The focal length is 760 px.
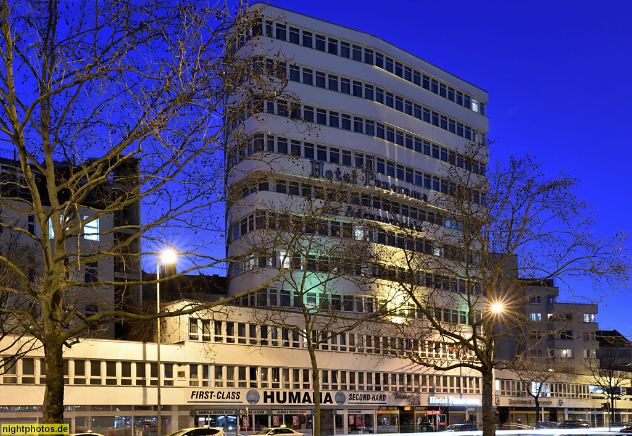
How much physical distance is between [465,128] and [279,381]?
3337 cm

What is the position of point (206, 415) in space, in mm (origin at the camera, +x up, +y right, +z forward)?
(-13316, -7398, 51375)

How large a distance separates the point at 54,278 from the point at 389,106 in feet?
181

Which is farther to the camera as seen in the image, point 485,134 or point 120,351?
point 485,134

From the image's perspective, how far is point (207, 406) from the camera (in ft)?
170

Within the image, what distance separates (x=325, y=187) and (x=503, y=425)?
179 feet

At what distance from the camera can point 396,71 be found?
67.4 m

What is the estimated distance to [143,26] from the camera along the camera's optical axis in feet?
45.5

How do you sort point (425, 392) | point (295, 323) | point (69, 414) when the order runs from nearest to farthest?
point (69, 414) → point (295, 323) → point (425, 392)

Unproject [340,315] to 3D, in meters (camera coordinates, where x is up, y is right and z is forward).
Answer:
(-7.42, 1.91, 58.06)

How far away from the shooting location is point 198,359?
50812mm

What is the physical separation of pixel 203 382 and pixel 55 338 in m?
39.1

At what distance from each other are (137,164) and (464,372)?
60.4m

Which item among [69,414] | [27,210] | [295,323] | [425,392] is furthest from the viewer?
[425,392]

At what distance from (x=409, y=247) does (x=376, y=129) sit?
10402mm

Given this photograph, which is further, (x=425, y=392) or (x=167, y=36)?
(x=425, y=392)

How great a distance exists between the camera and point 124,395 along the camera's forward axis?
47.2 meters

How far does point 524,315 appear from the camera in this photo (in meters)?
33.5

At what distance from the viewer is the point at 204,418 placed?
5138 cm

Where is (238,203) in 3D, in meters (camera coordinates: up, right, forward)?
(0.29, -1.53, 15.00)

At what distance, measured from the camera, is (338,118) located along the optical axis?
62.0 metres

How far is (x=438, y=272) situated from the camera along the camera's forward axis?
3388cm

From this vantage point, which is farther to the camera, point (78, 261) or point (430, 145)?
point (430, 145)
